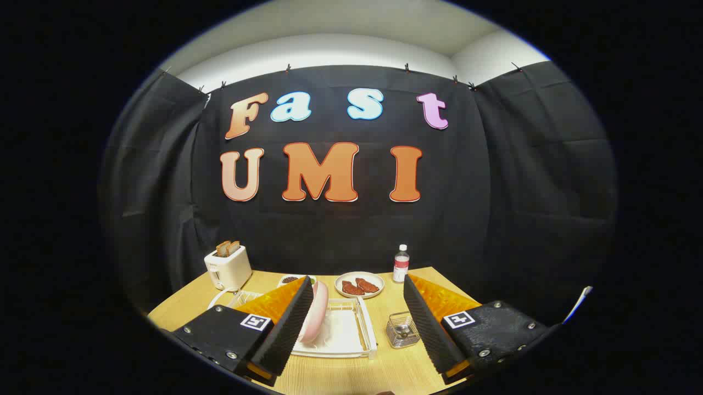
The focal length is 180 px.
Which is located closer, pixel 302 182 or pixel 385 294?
pixel 385 294

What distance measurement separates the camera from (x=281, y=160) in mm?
759

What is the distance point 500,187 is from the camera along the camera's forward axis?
710mm

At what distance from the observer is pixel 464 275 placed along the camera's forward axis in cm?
82.1

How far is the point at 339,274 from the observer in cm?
81.7

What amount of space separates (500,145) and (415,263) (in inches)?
33.89

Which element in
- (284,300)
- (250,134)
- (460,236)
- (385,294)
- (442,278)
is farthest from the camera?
(460,236)

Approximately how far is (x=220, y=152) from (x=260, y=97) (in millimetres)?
411

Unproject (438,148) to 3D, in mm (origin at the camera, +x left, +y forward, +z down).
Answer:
(-414, 805, -328)

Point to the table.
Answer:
(395,367)

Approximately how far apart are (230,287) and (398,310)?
59.3cm

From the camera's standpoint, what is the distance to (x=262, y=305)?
0.285 feet

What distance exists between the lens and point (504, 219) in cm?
68.8

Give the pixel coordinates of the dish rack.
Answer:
[362,329]

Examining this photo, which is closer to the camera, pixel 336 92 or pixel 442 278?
pixel 442 278

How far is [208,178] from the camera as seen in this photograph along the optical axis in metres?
0.735

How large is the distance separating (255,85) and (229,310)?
120.8 cm

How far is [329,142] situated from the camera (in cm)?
76.8

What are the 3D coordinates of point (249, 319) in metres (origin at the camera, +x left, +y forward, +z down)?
(0.055, 0.061, 0.068)
